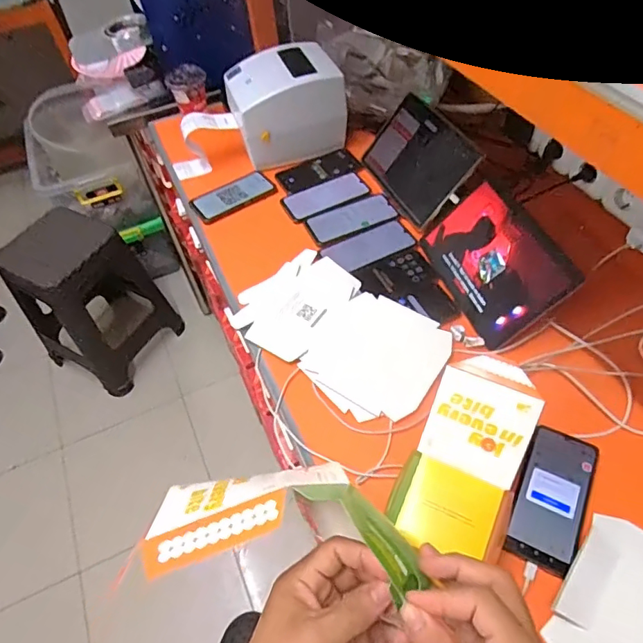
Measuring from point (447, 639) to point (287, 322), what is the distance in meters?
0.547

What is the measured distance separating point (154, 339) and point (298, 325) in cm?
125.6

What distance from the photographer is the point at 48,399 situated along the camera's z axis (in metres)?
1.863

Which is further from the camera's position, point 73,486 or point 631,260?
point 73,486

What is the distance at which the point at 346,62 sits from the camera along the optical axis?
3.809 ft

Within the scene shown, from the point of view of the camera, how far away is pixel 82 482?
170.8 cm

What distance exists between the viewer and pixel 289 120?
1.015m

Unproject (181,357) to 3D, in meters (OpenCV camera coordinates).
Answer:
(-0.520, 0.132, 1.841)

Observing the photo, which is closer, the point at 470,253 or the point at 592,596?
the point at 592,596

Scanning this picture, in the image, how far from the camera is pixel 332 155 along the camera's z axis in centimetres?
111.1

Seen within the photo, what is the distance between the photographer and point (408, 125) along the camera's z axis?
0.996 metres

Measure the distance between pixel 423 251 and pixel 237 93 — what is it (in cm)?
52.1

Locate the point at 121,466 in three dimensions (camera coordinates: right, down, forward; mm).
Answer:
(-701, 509, 1741)

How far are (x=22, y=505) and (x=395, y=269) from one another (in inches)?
60.84

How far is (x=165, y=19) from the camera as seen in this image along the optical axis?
1158mm

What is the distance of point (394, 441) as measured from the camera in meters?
0.676

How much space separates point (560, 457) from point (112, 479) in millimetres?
1538

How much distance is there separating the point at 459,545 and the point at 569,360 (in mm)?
345

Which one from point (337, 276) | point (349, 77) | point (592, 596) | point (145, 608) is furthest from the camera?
point (145, 608)

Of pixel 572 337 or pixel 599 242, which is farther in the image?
pixel 599 242

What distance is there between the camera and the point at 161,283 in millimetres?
2167

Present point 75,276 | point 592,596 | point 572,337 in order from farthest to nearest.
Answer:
point 75,276, point 572,337, point 592,596

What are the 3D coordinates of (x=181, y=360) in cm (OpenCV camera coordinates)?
(-51.9, 14.5, 183.5)
